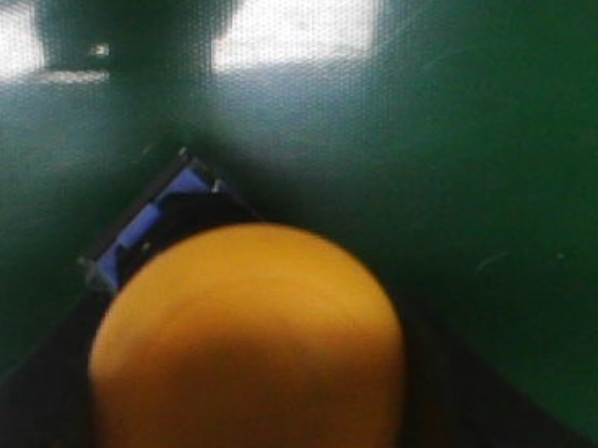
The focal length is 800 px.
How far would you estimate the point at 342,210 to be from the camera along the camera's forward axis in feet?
0.557

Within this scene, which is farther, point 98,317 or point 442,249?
point 442,249

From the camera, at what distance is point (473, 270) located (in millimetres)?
177

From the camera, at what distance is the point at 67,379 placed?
0.283ft

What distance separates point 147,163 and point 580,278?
0.097 m

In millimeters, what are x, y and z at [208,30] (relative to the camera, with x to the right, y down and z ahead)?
(-18, -39, 156)

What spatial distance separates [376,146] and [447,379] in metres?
0.085

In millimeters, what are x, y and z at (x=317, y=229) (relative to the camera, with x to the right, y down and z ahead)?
(4, 1, 170)

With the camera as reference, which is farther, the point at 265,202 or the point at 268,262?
the point at 265,202

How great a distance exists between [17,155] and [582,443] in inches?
4.67

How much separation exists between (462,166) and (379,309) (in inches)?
2.97

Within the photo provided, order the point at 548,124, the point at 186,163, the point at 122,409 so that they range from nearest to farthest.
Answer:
the point at 122,409 → the point at 186,163 → the point at 548,124

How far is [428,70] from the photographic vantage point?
0.165 metres

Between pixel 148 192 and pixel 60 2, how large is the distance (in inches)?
1.62

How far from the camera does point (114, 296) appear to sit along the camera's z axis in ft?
0.359

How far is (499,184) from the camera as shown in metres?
0.173

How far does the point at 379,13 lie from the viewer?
0.161 meters

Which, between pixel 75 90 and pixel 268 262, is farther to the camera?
pixel 75 90

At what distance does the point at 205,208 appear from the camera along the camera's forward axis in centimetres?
14.2

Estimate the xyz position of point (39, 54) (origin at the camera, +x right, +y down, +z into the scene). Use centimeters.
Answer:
(-5.1, -3.3, 15.2)

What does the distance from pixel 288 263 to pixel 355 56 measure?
75 millimetres

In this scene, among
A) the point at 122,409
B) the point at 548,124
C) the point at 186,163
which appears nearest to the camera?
the point at 122,409

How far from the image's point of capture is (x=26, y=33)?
0.151m
